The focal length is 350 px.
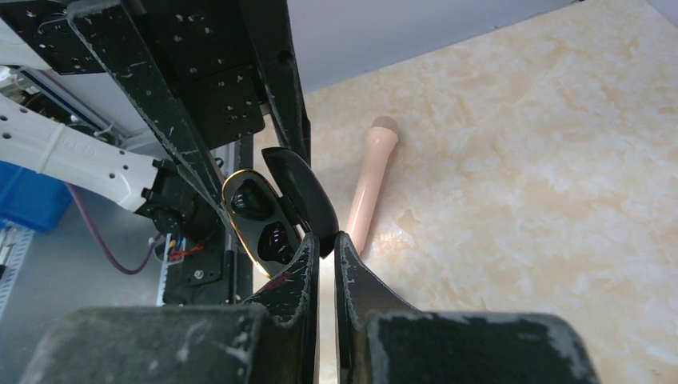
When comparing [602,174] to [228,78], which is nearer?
[228,78]

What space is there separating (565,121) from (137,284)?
71.8cm

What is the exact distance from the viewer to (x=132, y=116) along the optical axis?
75.1 centimetres

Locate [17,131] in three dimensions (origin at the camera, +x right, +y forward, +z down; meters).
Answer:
(-0.344, 0.365, -0.067)

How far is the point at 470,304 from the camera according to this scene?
41.6 centimetres

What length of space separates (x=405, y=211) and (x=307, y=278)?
1.368 ft

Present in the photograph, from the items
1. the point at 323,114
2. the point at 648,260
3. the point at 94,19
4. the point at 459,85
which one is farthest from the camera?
the point at 323,114

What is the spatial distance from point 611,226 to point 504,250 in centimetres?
12.4

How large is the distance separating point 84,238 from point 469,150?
72.6 centimetres

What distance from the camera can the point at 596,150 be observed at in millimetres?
460

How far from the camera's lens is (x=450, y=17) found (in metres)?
0.658

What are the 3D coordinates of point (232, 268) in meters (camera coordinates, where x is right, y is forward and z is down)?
(-0.168, 0.542, 0.116)

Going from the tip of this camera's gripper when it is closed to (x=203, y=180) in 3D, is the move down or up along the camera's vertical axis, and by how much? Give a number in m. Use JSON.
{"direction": "up", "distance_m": 0.027}

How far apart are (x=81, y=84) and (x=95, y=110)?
6.5cm

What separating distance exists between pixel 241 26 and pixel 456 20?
0.622m

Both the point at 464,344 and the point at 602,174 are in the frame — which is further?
the point at 602,174

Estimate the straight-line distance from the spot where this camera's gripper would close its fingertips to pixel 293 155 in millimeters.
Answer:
40

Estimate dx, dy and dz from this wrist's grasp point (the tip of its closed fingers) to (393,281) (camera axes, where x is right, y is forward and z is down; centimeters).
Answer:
(7.6, 30.7, 9.4)

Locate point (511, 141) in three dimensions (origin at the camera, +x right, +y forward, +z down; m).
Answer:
(0.252, 0.504, -0.078)

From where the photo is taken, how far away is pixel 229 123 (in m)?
0.204

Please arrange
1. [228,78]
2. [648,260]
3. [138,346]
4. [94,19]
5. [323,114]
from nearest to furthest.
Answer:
[138,346], [94,19], [228,78], [648,260], [323,114]

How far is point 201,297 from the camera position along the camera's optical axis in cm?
52.4

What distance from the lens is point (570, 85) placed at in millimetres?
521

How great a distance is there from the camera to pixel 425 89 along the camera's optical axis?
0.602 metres

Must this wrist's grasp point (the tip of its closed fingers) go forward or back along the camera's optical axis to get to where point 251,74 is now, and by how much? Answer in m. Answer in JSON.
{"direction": "forward", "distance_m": 0.039}

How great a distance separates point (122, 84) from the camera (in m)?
0.147

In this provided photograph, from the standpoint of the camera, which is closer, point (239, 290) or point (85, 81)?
point (239, 290)
